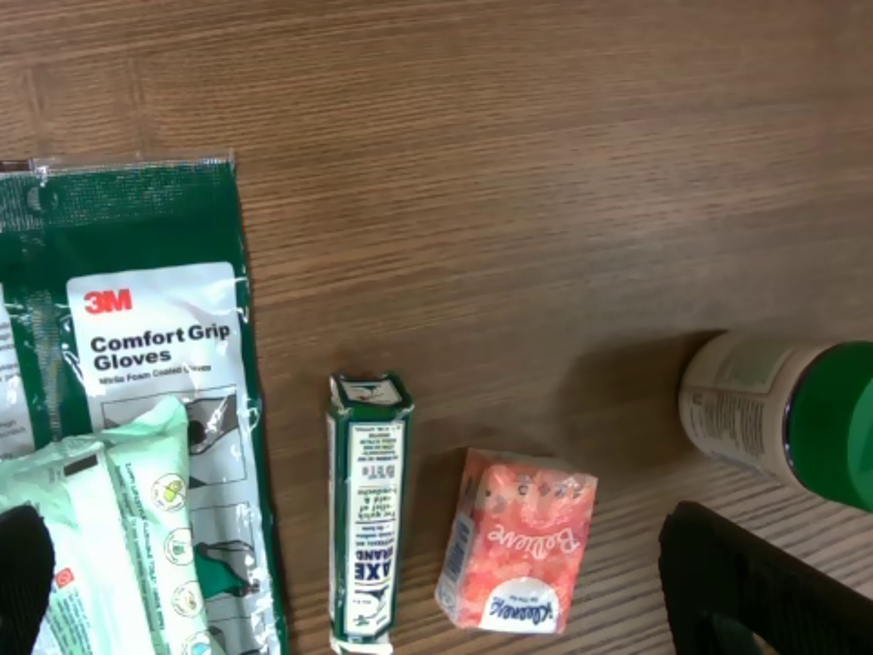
<question>Measure the sideways offset of the green-lidded jar at x=813, y=412 from the jaws. In mm, please. Tell me briefly.</question>
<answer>175 mm right or so.</answer>
<question>Distance of the pale green sachet at x=57, y=481 from the gripper fingertips? In mm, please. Tell me briefly.</question>
<answer>About 136 mm straight-line.</answer>
<question>How far away does the green-lidded jar at x=813, y=412 sit from the point where this was shot? In mm, please. Tell me briefly.</question>
<answer>I'd say 225 mm.</answer>
